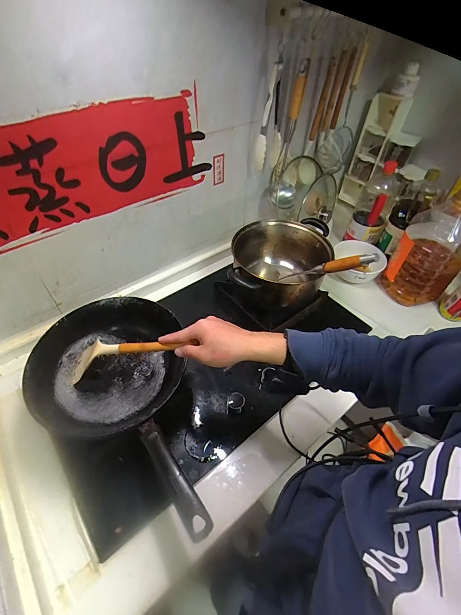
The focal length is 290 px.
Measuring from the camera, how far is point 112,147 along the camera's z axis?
57.4 centimetres

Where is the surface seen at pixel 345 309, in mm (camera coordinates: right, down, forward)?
(338, 6, 852)

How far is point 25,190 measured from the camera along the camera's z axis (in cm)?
52.8

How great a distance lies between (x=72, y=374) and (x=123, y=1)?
2.086 ft

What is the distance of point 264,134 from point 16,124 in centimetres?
51.8

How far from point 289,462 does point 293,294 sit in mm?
355

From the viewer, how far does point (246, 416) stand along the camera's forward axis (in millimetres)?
644

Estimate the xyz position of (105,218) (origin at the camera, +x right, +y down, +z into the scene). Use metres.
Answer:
(-0.282, -0.200, 0.654)

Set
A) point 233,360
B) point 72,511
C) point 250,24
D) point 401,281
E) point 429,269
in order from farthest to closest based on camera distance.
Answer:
point 401,281, point 429,269, point 250,24, point 72,511, point 233,360

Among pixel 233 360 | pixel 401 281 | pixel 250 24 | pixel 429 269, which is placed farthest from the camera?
pixel 401 281

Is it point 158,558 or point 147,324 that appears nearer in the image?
point 158,558

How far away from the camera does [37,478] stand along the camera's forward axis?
0.555 meters

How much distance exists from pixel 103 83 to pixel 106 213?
239 millimetres

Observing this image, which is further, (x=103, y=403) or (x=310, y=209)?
(x=310, y=209)

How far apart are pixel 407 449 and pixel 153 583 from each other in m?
0.445

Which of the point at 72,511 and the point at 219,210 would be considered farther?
the point at 219,210

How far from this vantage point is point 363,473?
34.7 cm

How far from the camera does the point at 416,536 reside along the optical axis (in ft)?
0.721

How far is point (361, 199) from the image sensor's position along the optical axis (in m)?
1.000

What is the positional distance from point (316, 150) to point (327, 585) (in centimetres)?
101.5

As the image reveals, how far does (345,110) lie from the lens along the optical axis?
87.2cm

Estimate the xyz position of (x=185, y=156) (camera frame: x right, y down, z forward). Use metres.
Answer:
(-0.107, -0.357, 0.686)

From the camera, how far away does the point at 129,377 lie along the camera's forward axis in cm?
61.4
